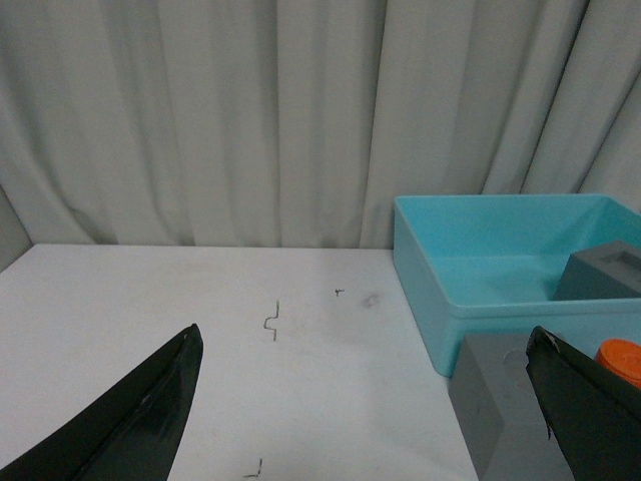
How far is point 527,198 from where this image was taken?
555 mm

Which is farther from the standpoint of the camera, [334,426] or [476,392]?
[334,426]

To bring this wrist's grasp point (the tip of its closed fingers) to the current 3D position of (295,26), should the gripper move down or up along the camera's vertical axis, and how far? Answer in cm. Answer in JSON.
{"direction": "up", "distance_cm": 25.9}

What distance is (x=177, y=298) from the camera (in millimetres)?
512

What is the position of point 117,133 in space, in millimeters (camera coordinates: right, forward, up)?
(-255, 500, 142)

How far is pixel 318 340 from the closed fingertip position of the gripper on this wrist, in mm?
359

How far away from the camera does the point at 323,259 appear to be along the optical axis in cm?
59.1

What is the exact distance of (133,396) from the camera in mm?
73

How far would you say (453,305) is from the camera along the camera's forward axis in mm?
351

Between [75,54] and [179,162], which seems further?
[179,162]

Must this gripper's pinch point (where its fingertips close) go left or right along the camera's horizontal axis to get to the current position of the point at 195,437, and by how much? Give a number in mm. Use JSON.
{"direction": "left", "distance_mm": 118}

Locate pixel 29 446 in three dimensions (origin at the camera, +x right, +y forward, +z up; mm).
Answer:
(-249, 340, -172)

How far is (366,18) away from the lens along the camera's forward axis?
43.5cm

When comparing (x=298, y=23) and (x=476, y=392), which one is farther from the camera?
(x=298, y=23)

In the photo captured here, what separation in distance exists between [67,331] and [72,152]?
23.6 centimetres

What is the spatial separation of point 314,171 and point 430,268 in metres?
0.22

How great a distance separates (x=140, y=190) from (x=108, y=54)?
0.17m

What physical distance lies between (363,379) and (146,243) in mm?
402

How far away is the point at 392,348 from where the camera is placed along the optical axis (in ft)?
1.45

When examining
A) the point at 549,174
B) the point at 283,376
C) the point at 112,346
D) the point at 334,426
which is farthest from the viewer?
the point at 549,174

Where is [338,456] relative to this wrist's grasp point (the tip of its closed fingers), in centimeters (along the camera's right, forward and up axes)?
(0.6, 23.3, -15.6)

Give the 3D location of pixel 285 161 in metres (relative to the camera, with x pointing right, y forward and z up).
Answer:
(-0.045, 0.525, 0.111)

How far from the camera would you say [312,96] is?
1.564 ft

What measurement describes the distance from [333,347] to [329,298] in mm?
86

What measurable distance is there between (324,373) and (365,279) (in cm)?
17.3

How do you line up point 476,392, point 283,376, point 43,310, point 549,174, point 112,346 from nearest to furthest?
point 476,392
point 283,376
point 112,346
point 43,310
point 549,174

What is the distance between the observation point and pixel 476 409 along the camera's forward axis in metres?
0.32
